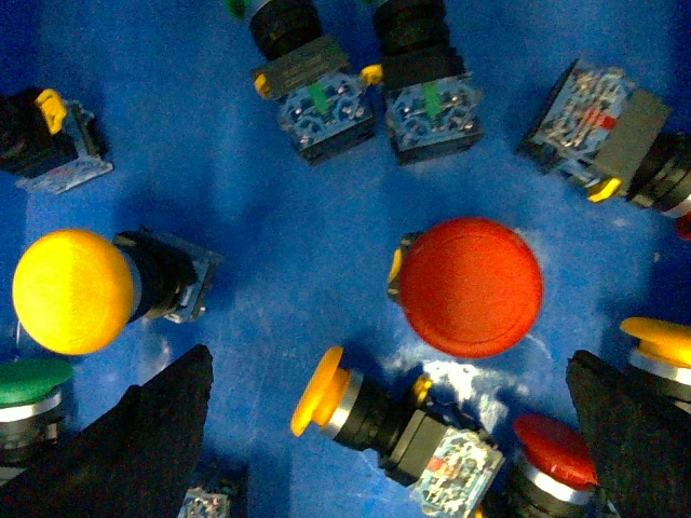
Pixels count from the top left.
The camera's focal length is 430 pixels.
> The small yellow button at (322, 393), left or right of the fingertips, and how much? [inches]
left by 0.7 inches
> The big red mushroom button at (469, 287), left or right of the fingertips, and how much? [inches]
right by 1.0 inches
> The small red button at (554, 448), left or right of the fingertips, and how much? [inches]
right by 2.7 inches
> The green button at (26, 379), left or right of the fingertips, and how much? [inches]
left by 5.6 inches
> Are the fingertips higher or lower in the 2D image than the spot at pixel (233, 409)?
higher
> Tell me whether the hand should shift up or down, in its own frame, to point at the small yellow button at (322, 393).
down
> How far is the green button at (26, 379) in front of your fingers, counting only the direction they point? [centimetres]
5.3 centimetres
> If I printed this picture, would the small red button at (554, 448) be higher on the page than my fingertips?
no
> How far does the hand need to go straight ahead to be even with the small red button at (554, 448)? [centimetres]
2.4 centimetres
